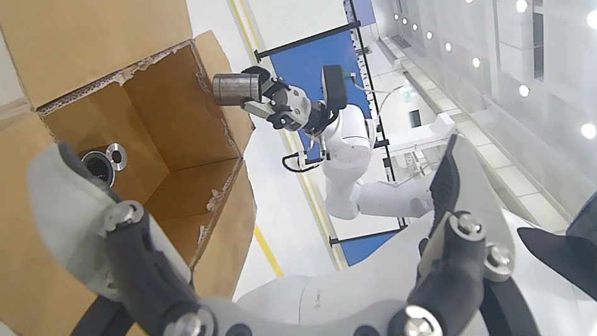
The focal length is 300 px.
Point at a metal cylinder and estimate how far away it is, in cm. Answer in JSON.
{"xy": [231, 87], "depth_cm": 47.2}
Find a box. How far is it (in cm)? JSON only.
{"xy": [105, 53], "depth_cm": 27.2}
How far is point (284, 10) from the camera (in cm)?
299.7
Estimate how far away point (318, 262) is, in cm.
351.3
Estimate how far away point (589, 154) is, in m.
4.75
